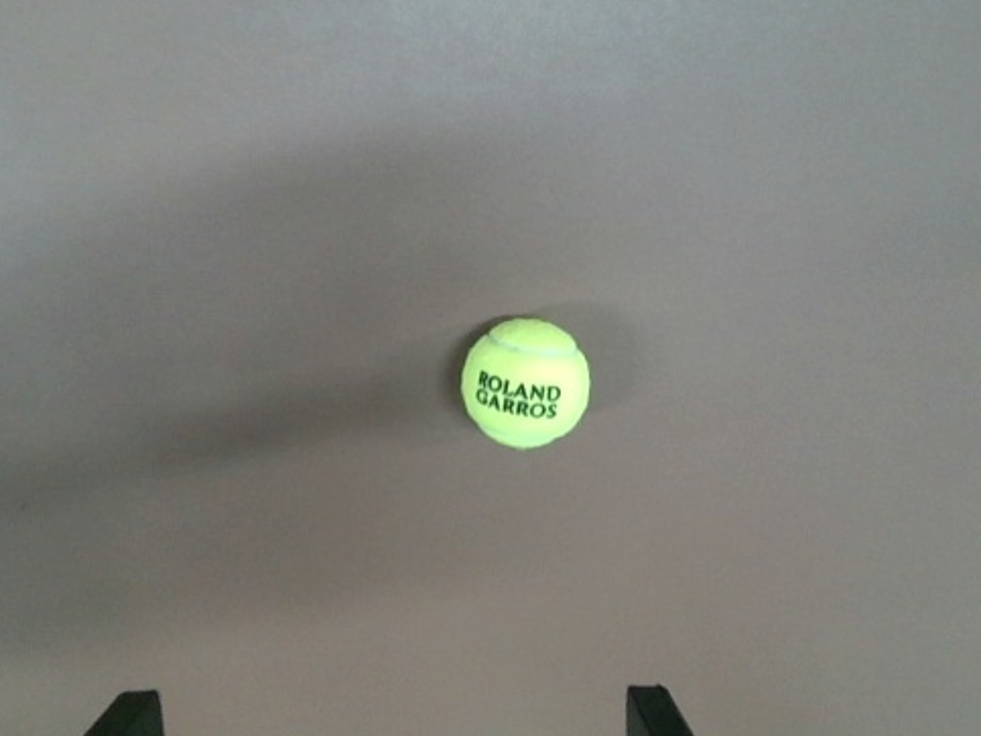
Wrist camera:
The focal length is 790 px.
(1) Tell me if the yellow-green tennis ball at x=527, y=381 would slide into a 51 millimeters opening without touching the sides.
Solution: No.
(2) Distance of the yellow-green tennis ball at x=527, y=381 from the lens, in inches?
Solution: Around 15.6 inches.
